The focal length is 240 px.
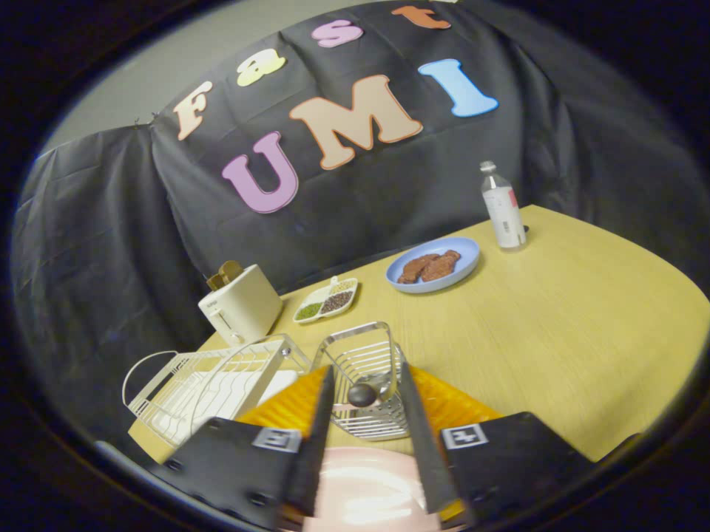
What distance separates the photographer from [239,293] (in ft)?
1.668

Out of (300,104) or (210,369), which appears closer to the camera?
(210,369)

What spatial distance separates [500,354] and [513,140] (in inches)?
27.96

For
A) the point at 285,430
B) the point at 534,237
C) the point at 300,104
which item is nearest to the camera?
the point at 285,430

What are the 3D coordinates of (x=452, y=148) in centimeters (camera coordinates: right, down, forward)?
(29.0, -42.2, 61.9)

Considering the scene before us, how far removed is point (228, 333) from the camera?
500 mm

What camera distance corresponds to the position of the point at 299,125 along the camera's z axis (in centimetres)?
69.5

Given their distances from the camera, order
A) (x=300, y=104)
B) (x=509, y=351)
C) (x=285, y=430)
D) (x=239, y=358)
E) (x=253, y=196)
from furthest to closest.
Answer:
(x=253, y=196) → (x=300, y=104) → (x=239, y=358) → (x=509, y=351) → (x=285, y=430)

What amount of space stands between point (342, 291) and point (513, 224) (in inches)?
15.31

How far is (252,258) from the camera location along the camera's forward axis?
3.139ft

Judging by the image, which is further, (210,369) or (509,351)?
(210,369)

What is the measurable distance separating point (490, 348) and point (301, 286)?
2.728ft

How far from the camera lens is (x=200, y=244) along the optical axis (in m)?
0.931

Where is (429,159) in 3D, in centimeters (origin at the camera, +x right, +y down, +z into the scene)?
(22.4, -38.3, 66.3)

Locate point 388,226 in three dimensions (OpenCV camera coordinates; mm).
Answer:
(111, -152, 792)

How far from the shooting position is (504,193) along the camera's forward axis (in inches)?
13.48

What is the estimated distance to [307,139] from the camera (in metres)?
0.714

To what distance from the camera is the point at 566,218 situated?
395 millimetres

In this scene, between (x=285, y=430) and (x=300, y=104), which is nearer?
(x=285, y=430)

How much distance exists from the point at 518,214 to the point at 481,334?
0.869 feet

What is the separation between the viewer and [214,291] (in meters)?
0.539

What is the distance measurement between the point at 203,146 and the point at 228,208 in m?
0.377

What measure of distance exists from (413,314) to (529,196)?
1.983ft
